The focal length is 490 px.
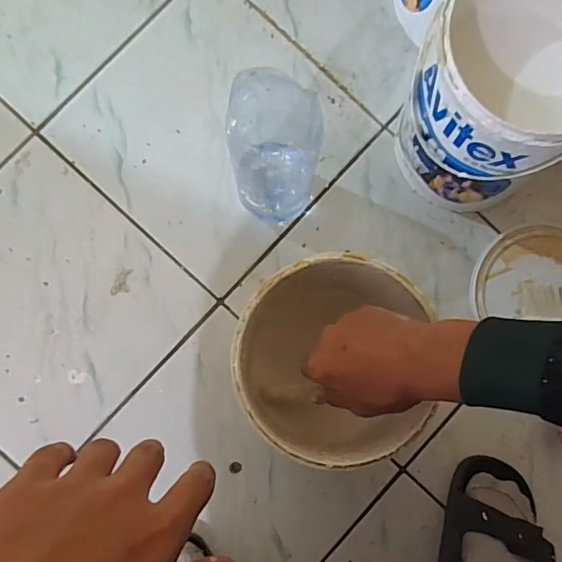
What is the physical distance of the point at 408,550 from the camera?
535 millimetres

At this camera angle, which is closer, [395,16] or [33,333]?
[33,333]

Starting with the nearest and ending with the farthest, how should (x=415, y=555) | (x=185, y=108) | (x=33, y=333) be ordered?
(x=415, y=555) < (x=33, y=333) < (x=185, y=108)

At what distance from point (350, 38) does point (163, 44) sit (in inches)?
9.27

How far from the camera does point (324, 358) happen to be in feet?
1.20

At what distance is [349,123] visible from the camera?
2.129 ft

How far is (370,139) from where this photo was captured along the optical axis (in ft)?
2.11

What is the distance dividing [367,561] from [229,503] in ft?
0.59

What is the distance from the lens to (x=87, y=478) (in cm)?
21.0

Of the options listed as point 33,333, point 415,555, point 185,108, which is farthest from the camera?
point 185,108

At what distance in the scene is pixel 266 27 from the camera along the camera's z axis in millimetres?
668

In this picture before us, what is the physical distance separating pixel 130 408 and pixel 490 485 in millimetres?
433

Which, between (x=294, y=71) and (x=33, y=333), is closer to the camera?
(x=33, y=333)

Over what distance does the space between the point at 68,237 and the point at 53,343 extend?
0.13 meters

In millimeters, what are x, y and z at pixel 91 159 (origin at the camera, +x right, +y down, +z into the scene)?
(-229, -142, 633)

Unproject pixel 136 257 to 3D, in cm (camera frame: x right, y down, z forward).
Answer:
(-17.3, -2.4, 60.7)

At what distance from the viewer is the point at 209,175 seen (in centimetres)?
63.1

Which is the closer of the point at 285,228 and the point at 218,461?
the point at 218,461

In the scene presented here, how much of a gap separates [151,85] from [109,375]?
360 mm

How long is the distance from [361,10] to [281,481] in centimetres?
60.1

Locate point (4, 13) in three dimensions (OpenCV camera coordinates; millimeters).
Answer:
(-336, -320, 670)

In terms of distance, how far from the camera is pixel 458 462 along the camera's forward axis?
1.823ft

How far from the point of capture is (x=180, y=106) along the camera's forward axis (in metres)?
0.65
